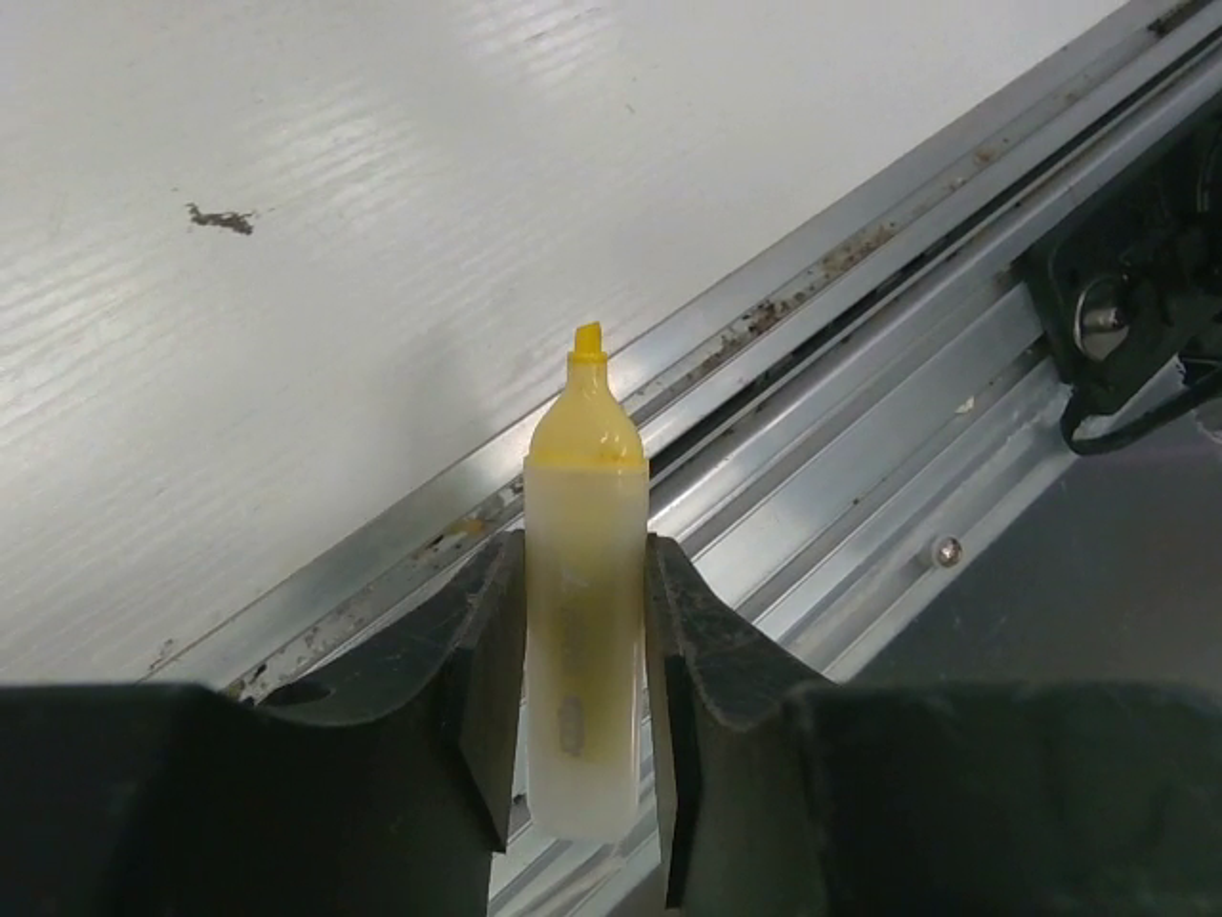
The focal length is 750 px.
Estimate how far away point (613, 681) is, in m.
0.14
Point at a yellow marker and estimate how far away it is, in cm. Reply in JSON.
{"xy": [587, 469], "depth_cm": 13.1}
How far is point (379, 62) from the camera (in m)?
0.16
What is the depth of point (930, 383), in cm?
24.1
